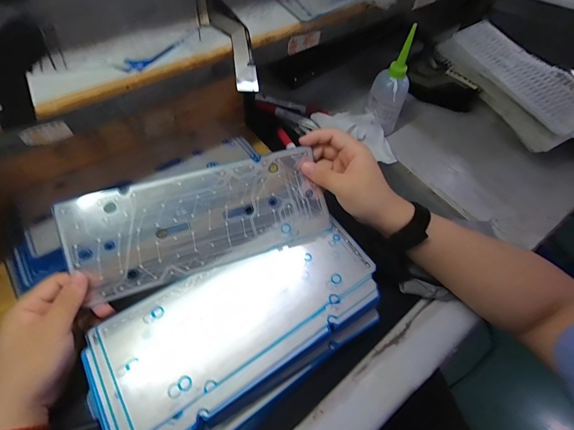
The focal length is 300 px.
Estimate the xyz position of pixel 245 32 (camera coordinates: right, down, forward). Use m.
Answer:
(-0.045, -0.199, 0.327)

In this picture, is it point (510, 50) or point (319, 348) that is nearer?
point (319, 348)

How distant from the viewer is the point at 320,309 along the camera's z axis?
320 mm

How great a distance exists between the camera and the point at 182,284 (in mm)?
322

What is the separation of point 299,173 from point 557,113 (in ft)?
1.535

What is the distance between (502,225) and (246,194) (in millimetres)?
415

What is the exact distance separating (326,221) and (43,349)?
1.013ft

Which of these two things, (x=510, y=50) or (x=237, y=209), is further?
(x=510, y=50)

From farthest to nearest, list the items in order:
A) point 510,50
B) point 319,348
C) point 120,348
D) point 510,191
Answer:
point 510,50
point 510,191
point 319,348
point 120,348

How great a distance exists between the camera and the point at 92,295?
304mm

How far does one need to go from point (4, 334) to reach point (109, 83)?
242mm

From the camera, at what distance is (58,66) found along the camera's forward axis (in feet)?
0.877

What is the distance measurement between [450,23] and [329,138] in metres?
0.680

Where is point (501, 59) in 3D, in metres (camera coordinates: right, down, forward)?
(0.396, -0.286, 0.555)

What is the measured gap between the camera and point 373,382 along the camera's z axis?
13.47 inches

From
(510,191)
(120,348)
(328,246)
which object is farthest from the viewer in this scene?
(510,191)

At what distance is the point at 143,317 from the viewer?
11.89 inches

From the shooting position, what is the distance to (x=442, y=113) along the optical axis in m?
0.637

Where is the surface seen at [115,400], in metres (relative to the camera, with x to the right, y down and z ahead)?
(-0.150, 0.162, 0.263)

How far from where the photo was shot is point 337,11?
365 millimetres

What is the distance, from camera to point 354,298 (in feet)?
1.085

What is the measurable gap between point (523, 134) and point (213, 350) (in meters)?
0.619

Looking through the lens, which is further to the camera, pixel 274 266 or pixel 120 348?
pixel 274 266
